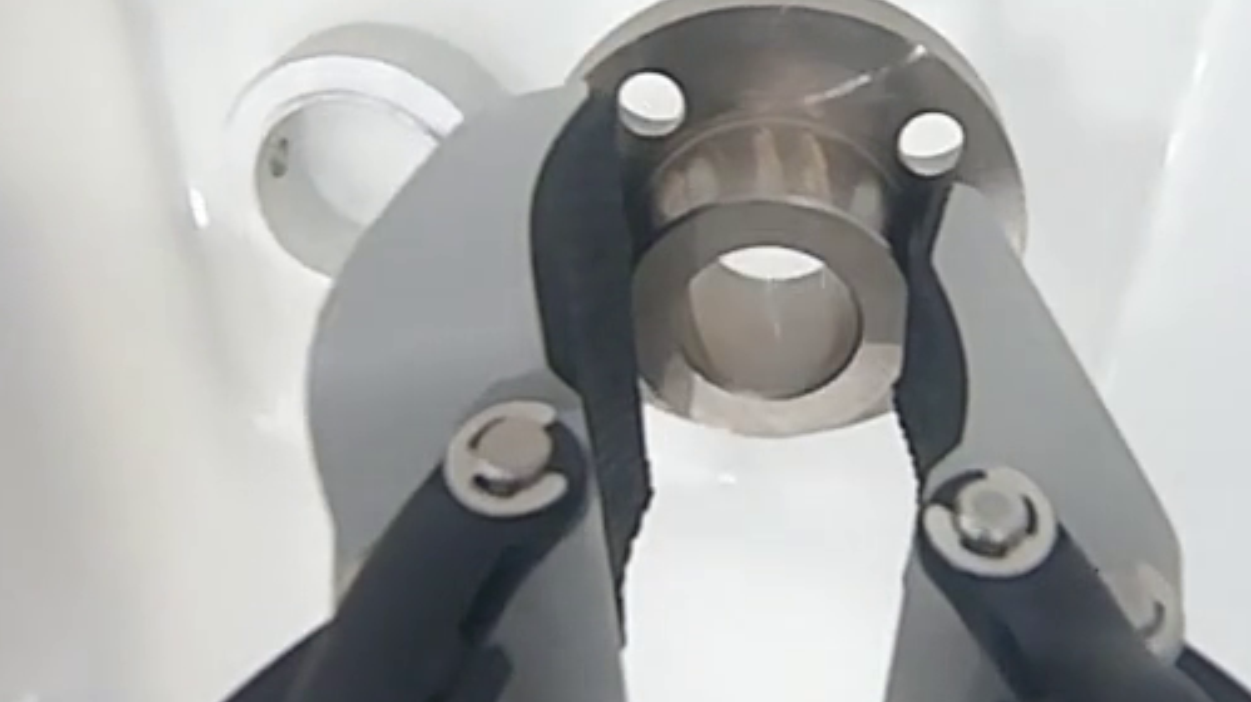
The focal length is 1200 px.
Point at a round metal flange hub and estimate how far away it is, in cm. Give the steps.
Position in the image: (790, 121)
Opposite edges: (636, 234), (1014, 157)
Apparent span = √((1014 - 636)² + (234 - 157)²) = 386 px
Physical span ≈ 4.2 cm
Depth = focal length × physical span / apparent span = 1200 × 4.2 / 386 = 13.1 cm
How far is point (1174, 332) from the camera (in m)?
0.207
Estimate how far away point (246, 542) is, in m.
0.257
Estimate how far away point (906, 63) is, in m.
0.124
